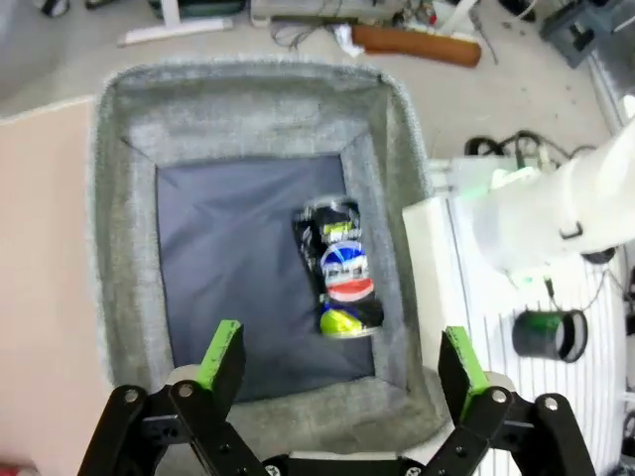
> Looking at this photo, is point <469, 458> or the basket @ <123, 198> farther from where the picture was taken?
Farther: the basket @ <123, 198>
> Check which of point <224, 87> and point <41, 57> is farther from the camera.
It's point <41, 57>.
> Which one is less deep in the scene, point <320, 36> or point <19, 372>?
The closer one is point <19, 372>.
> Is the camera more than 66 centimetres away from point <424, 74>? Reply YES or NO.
YES
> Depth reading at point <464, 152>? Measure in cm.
126.8 centimetres or so.
